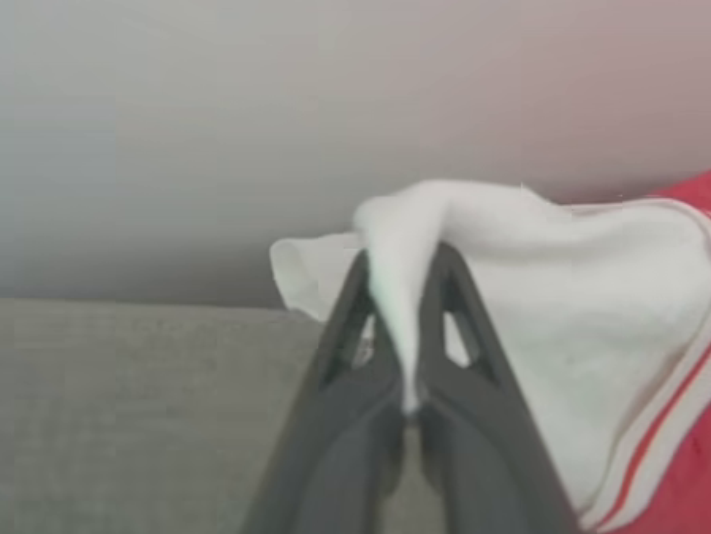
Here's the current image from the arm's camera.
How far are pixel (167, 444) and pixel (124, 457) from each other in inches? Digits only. 0.4
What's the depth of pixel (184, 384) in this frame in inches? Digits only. 9.0
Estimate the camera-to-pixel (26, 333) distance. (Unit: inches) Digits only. 9.1
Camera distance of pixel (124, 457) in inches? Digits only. 8.3
